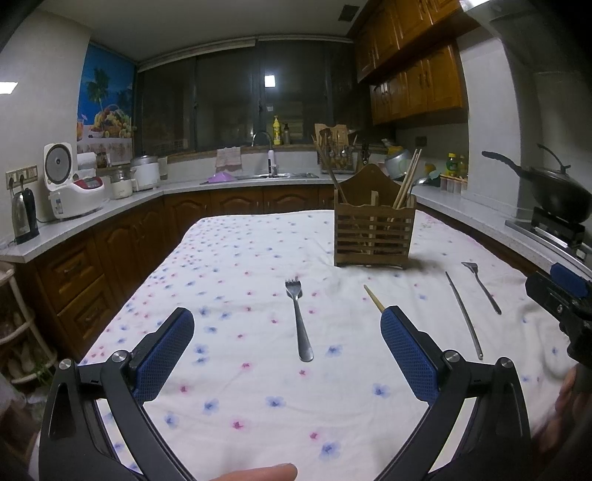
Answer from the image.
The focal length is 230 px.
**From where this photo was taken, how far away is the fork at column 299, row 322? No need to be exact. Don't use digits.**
Two hundred seventy-two millimetres.

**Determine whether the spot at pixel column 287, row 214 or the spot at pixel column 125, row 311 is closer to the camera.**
The spot at pixel column 125, row 311.

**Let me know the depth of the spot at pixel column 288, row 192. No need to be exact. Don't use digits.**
One thousand four hundred twenty-six millimetres.

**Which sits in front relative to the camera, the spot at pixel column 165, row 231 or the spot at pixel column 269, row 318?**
The spot at pixel column 269, row 318.

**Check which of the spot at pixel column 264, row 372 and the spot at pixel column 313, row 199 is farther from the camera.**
The spot at pixel column 313, row 199.

